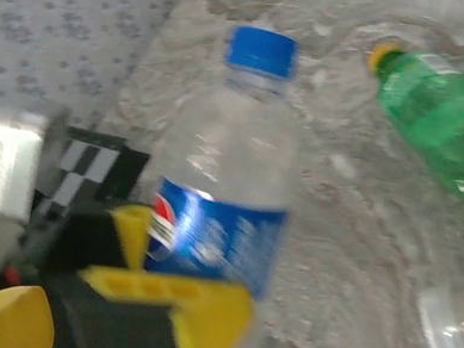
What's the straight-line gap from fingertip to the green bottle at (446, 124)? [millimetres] 227 mm
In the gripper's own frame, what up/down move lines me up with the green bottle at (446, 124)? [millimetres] down 47 mm
